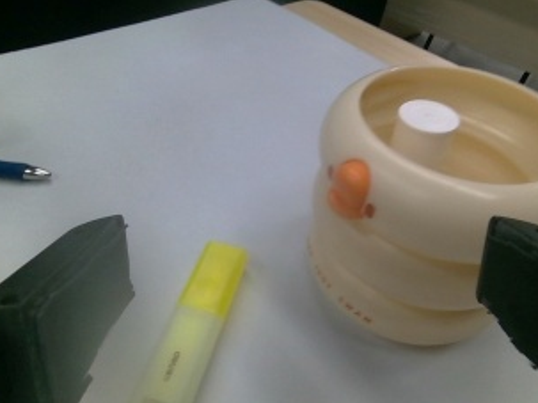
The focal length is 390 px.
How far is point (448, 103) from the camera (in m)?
0.181
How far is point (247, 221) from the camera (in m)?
0.238
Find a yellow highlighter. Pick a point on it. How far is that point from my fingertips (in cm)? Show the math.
Where the fingertips would meet: pixel (297, 227), depth ~ 11.2 cm
Yellow highlighter: pixel (167, 389), depth ~ 15.5 cm
Forward = object depth - fingertip depth = 15.5 - 11.2 = 4.3 cm
Right of the fingertips ~ -4.9 cm
Down from the fingertips ~ 6.8 cm
Straight-line distance = sqrt(forward**2 + right**2 + down**2) = sqrt(4.3**2 + (-4.9)**2 + 6.8**2) = 9.4 cm
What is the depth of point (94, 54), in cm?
38.7
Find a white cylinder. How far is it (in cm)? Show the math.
Position in the image: (427, 126)
Opposite edges: (398, 119), (448, 141)
Apparent size = sqrt((448 - 398)**2 + (141 - 119)**2) = 55 px
True size ~ 2.2 cm
Depth = focal length * true size / apparent size = 390 * 2.2 / 55 = 15.6 cm
